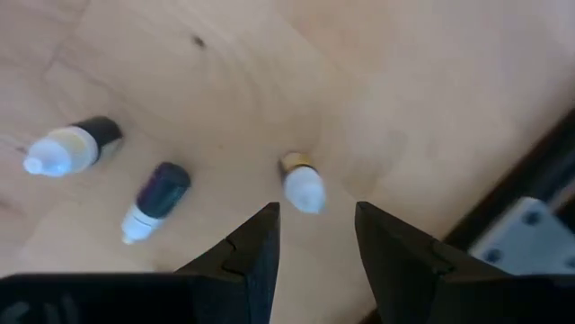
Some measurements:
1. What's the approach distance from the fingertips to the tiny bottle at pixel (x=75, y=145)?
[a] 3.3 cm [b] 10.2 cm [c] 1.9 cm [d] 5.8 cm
c
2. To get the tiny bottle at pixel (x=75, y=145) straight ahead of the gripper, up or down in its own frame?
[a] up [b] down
a
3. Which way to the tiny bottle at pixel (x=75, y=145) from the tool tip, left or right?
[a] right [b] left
b
